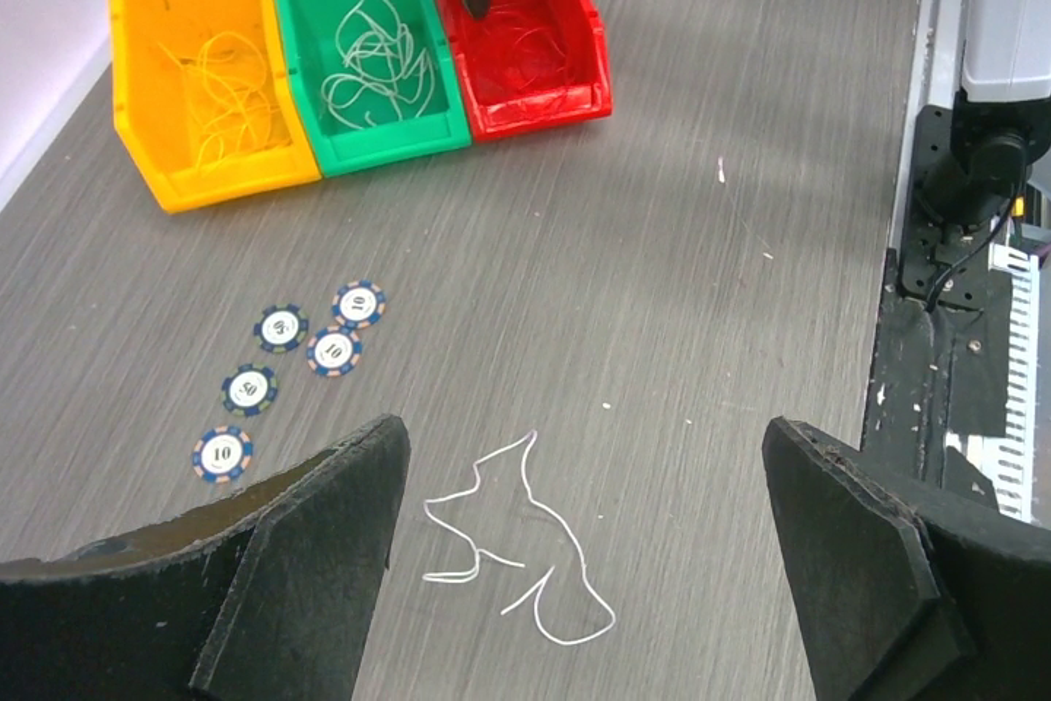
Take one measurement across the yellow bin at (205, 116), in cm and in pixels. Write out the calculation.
Physical size ≈ 12.3 cm
Edges: (115, 112), (288, 73)
Size in pixels = √((288 − 115)² + (112 − 73)²) = 177 px
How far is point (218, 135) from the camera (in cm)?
53.6
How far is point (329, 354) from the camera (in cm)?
47.3
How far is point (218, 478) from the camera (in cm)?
43.8
